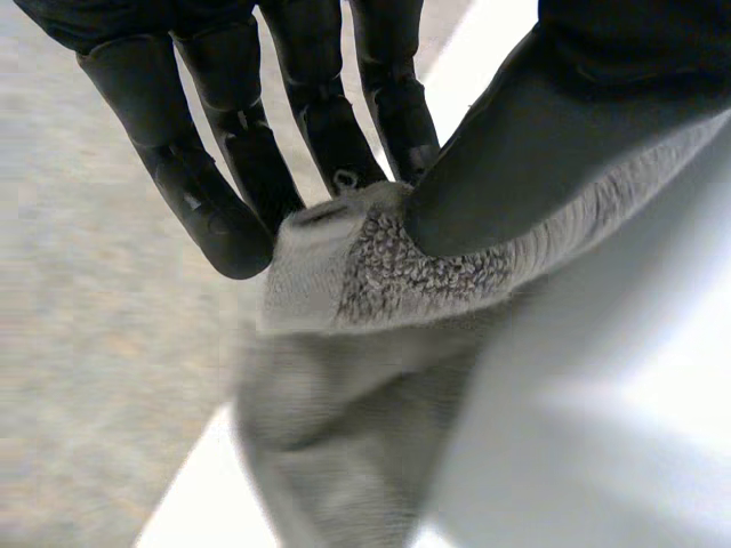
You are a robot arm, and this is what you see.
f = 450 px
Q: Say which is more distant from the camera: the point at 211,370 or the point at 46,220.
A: point at 211,370
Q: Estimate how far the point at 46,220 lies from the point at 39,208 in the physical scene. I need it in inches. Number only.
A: 0.6
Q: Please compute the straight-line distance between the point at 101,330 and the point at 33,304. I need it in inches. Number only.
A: 3.0
